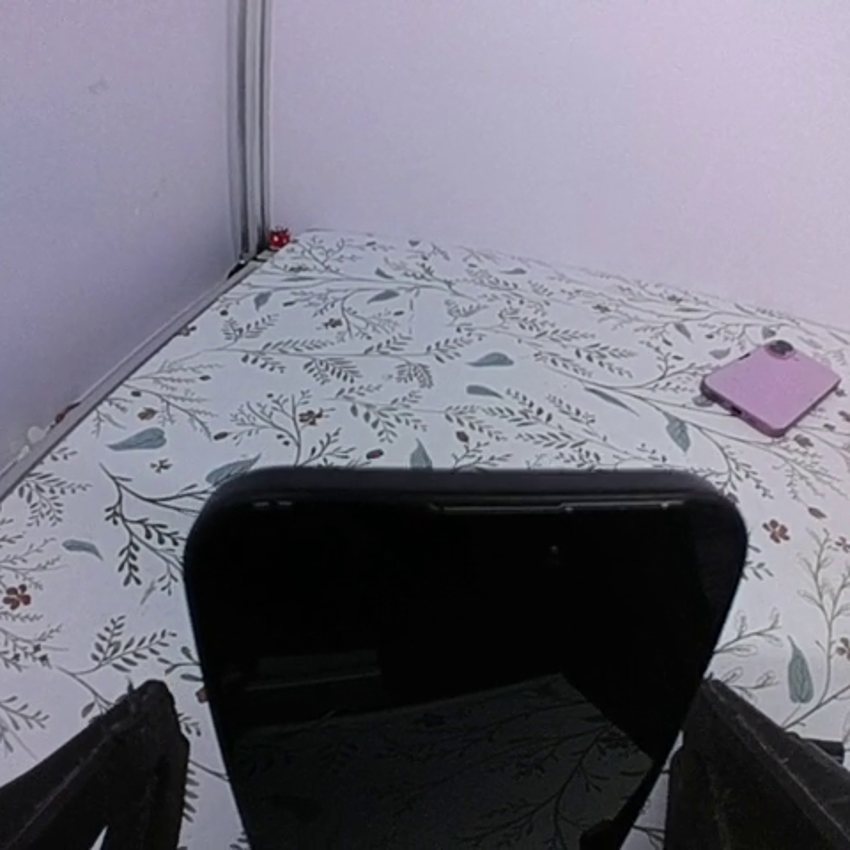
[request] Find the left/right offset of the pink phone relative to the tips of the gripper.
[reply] right: 250 mm
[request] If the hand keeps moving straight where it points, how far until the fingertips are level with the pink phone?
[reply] 305 mm
